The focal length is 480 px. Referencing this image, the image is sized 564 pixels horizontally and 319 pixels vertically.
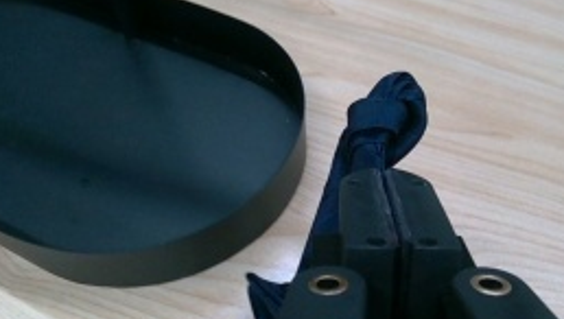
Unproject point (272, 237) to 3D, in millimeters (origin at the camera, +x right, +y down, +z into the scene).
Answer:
(-4, 35, 214)

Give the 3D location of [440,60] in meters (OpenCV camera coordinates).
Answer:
(0.098, -0.062, 0.288)

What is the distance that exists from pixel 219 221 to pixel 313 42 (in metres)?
0.160

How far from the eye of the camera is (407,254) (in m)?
0.078

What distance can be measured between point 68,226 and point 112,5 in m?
0.139

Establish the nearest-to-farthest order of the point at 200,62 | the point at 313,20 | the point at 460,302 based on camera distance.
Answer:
the point at 460,302
the point at 200,62
the point at 313,20

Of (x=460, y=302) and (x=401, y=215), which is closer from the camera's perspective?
(x=460, y=302)

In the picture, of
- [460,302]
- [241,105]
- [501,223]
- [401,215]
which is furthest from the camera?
[241,105]

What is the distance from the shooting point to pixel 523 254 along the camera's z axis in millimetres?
199

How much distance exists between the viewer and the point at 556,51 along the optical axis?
28.8cm

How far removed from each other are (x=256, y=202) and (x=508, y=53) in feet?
0.652

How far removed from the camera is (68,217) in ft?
0.746

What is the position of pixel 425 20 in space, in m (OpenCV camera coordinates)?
(0.097, -0.093, 0.316)

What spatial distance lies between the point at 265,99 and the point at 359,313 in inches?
8.42

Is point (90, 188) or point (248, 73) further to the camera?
point (248, 73)

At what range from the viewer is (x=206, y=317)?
7.58 inches

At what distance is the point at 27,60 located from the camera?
0.304 m

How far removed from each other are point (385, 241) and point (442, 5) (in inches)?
11.46

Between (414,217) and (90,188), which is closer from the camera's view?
(414,217)

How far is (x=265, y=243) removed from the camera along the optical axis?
21.2cm

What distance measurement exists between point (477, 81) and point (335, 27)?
99mm

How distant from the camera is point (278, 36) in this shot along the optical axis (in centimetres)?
31.1

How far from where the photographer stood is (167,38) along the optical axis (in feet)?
1.005
